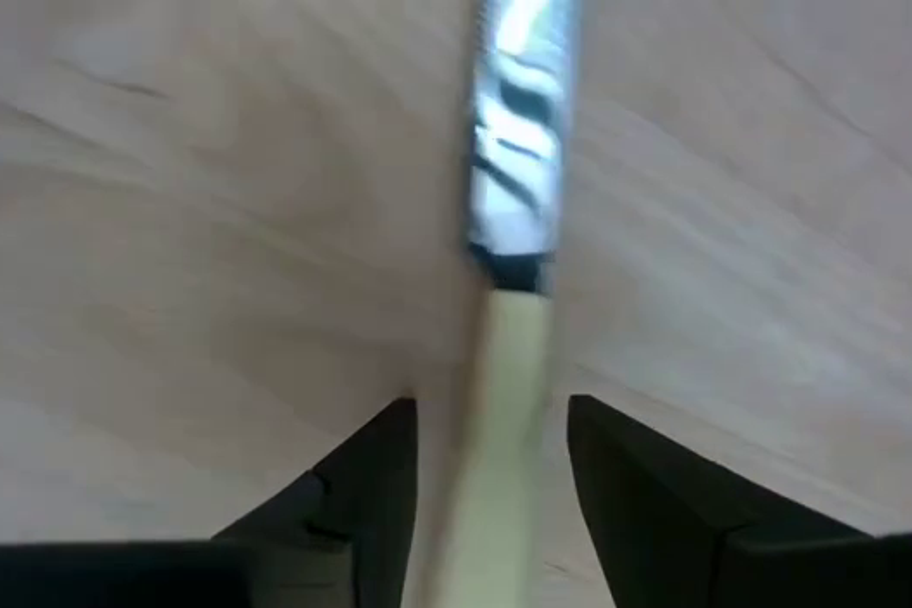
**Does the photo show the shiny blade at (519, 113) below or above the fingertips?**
above

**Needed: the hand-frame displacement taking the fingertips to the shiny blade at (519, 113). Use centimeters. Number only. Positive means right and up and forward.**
(0.6, 5.6, 1.6)

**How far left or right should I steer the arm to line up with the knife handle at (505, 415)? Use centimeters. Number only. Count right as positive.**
0.4

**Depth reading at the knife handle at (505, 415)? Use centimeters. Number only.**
11.3

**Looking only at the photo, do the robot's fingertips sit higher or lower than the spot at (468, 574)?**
higher

